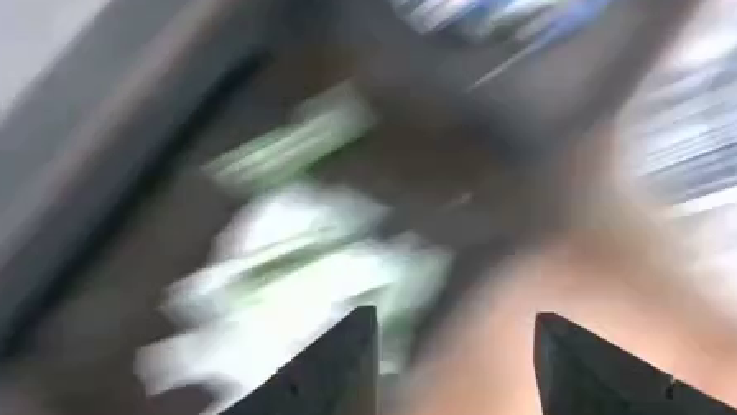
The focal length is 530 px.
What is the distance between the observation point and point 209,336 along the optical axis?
236 mm

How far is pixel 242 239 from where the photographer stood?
241mm

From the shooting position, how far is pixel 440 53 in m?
0.253

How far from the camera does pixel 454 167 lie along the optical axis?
0.246 m

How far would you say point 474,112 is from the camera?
0.821ft

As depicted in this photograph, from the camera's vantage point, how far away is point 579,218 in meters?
0.236

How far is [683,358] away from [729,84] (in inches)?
4.78

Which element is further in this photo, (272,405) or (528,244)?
(528,244)

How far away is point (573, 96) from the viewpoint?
24.5cm

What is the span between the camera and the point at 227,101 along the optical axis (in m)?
0.251

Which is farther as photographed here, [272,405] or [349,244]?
[349,244]

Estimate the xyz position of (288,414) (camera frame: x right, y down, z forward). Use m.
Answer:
(-0.010, 0.025, 0.064)

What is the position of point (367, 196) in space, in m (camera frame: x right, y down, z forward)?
(0.000, -0.005, 0.245)

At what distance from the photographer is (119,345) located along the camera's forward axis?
9.24 inches

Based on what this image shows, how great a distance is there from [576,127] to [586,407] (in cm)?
19.1

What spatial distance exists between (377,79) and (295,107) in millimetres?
40

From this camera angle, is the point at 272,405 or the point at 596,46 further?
the point at 596,46

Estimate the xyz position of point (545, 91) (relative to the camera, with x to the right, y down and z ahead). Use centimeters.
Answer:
(8.3, -5.4, 24.7)

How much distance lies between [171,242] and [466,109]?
0.146 meters

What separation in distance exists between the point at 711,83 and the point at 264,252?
208 mm

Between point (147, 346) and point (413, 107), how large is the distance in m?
0.160
